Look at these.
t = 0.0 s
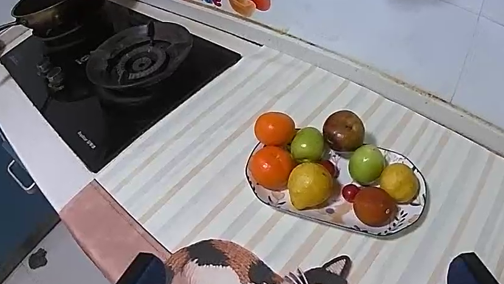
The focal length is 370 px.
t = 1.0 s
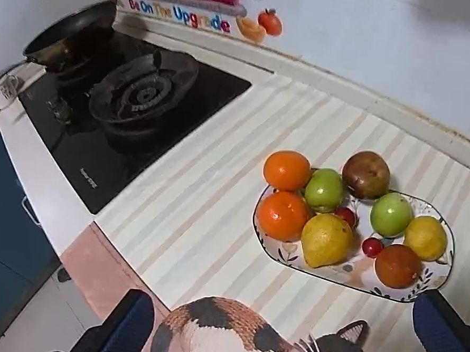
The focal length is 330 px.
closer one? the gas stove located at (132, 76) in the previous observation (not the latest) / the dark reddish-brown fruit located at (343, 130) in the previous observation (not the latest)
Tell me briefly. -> Going with the dark reddish-brown fruit.
